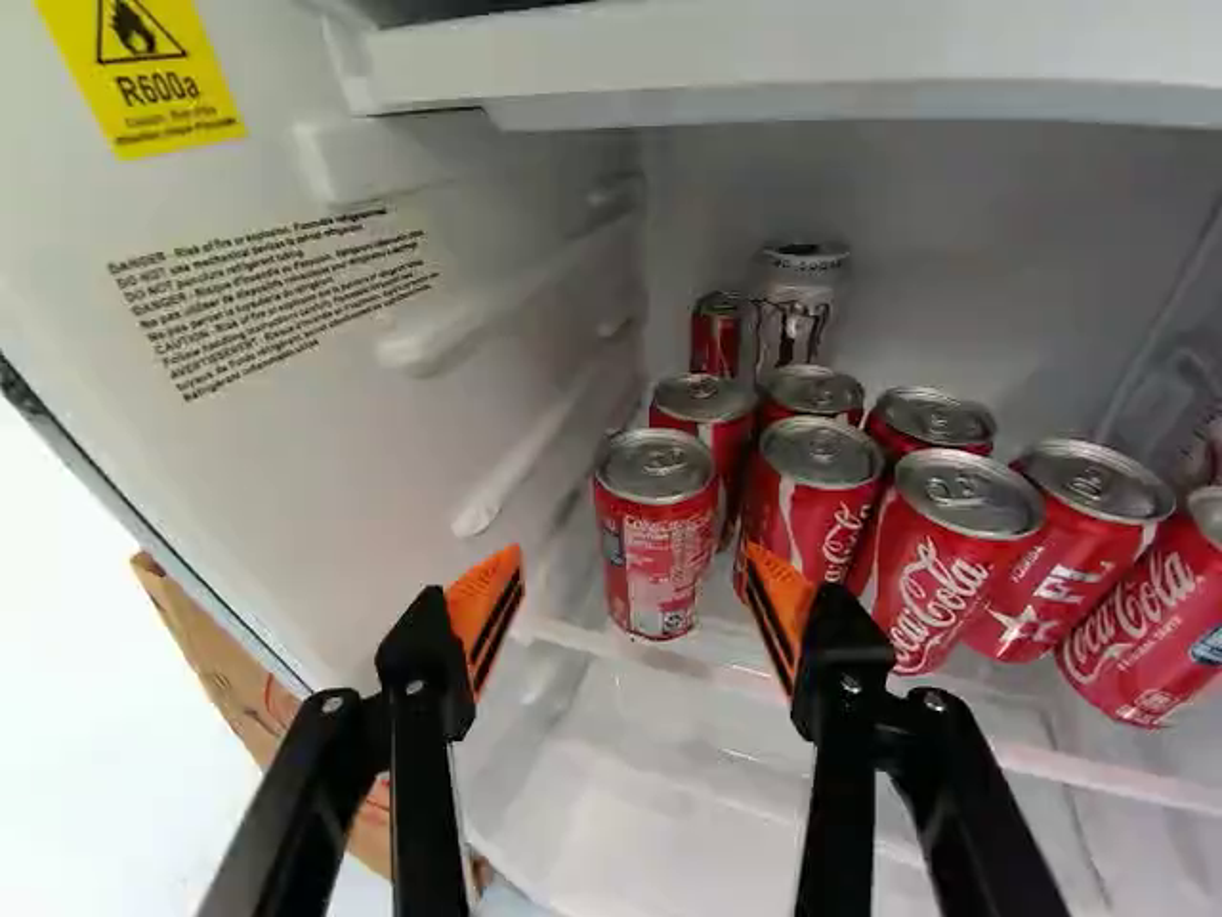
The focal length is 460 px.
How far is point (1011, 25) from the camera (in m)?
0.085
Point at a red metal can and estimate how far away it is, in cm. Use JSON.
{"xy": [957, 520], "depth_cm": 17.1}
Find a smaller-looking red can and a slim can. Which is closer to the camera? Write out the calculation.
Smaller-looking red can: at (816, 469), depth ~ 19.5 cm
Slim can: at (1104, 501), depth ~ 17.5 cm
Comparison: 17.5 < 19.5
Answer: slim can
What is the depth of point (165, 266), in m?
0.092
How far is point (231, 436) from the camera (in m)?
0.110
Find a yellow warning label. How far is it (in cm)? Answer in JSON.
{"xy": [142, 62], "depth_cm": 8.0}
